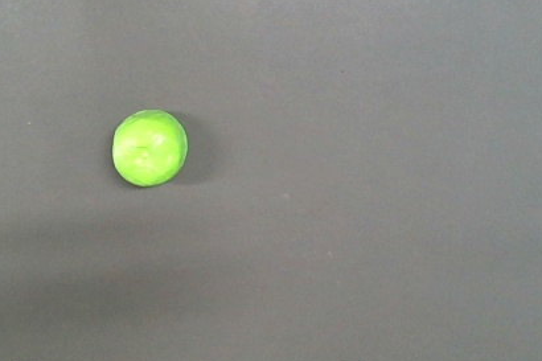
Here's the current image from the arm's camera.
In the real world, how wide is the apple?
7.6 cm
